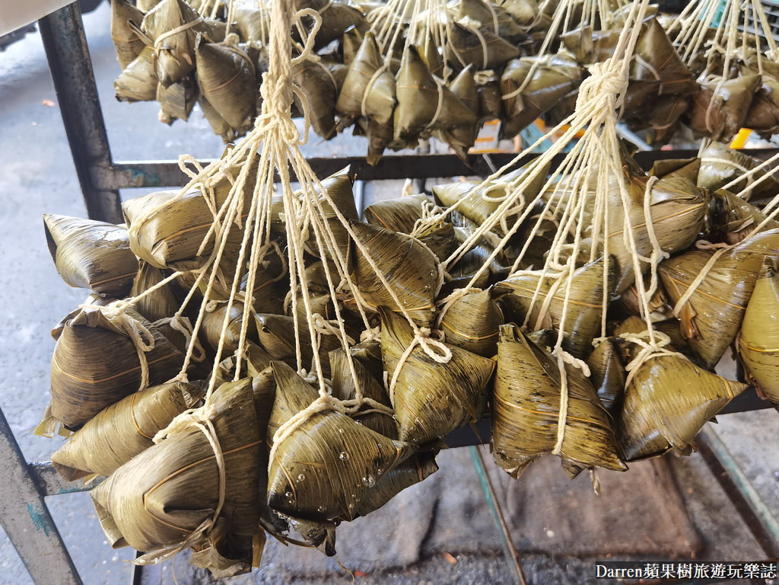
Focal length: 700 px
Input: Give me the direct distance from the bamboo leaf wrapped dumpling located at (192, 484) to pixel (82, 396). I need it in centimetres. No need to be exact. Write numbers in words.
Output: Ten centimetres
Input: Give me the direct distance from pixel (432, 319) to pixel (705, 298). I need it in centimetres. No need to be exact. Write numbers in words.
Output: Seventeen centimetres
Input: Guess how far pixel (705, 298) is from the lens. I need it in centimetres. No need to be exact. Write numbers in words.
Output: Forty-three centimetres
